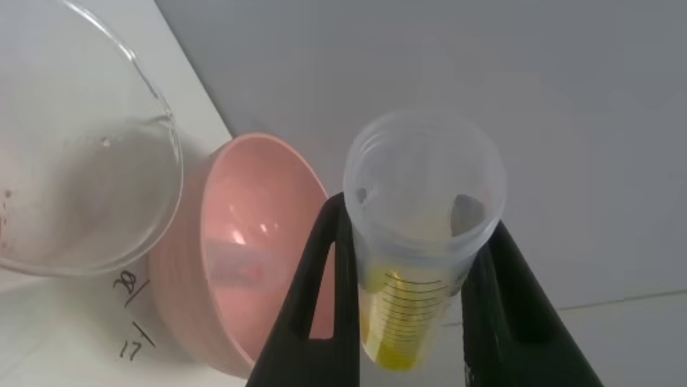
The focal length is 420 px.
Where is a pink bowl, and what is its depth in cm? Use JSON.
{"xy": [253, 196], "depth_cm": 29.0}
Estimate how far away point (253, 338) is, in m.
0.277
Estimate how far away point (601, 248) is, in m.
0.352
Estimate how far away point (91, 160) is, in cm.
22.4
